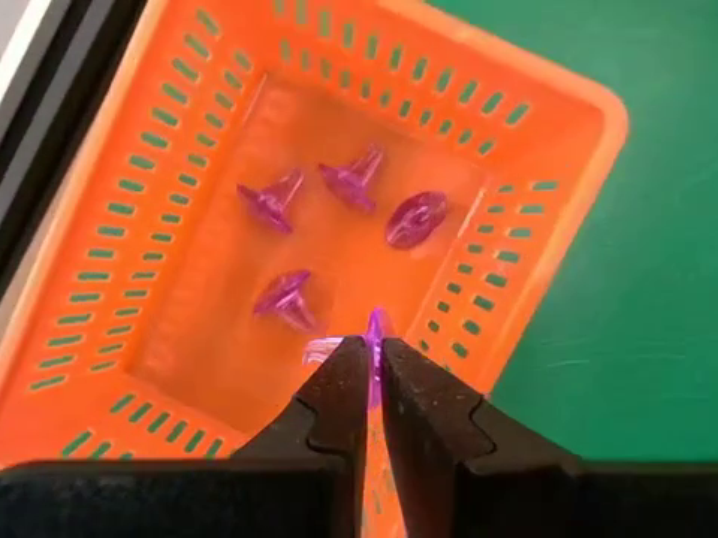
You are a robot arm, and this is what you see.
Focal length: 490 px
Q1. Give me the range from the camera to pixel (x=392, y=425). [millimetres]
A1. ~89 mm

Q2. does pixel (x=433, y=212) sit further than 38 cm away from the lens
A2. no

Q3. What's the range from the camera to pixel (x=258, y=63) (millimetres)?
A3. ~156 mm

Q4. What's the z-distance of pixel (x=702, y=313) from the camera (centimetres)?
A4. ~17.1 cm

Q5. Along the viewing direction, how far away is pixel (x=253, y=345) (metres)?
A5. ~0.169 m

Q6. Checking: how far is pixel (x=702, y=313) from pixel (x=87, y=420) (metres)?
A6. ~0.206 m

